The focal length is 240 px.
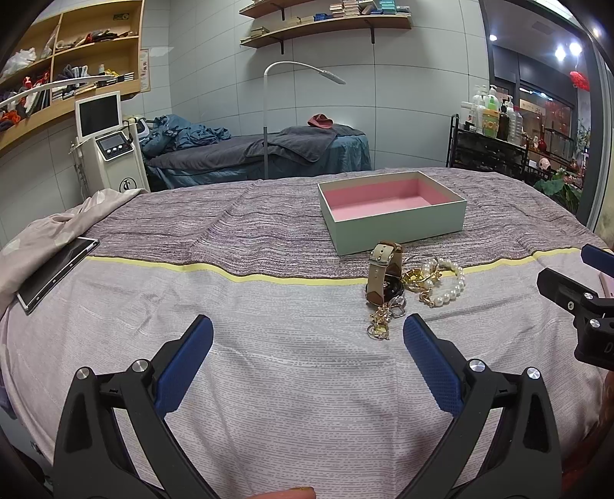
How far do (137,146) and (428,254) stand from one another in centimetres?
157.7

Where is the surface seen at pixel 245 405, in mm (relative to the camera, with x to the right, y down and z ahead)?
(-43, 110, 135)

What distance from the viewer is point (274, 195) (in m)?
0.476

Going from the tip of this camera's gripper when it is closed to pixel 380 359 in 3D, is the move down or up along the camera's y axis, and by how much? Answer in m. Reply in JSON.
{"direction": "down", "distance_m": 0.046}

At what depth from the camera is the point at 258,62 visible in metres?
1.415

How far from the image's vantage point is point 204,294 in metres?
0.241

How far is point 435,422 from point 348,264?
0.200m

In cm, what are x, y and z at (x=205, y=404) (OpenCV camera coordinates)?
(-7.3, 11.3, 13.1)

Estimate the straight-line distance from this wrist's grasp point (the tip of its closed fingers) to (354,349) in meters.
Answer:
0.064

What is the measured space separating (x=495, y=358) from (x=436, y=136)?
1434mm

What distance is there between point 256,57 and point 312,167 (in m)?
1.328

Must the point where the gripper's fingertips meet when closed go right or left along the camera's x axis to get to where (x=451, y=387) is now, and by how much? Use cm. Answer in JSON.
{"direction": "right", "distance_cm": 4.9}

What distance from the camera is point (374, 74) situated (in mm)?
1132

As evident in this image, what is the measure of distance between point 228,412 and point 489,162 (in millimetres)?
1103

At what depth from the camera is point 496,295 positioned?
0.598 feet

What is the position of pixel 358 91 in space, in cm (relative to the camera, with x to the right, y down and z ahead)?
(33.4, -99.8, 124.3)

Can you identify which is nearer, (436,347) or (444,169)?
(436,347)

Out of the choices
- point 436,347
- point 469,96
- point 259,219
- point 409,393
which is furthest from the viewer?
point 469,96

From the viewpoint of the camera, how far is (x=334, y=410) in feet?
0.427

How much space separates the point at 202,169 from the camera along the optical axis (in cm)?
122.3

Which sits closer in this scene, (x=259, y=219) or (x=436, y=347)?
(x=436, y=347)

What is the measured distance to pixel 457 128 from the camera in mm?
719

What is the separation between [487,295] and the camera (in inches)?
7.34

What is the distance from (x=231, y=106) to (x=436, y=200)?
201.1 centimetres

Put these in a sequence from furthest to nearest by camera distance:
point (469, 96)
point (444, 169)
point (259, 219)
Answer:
point (469, 96) > point (444, 169) > point (259, 219)

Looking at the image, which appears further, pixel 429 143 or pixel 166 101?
pixel 166 101

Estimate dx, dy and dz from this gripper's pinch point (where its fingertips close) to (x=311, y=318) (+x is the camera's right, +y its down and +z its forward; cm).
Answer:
(0.5, 3.0, 8.1)
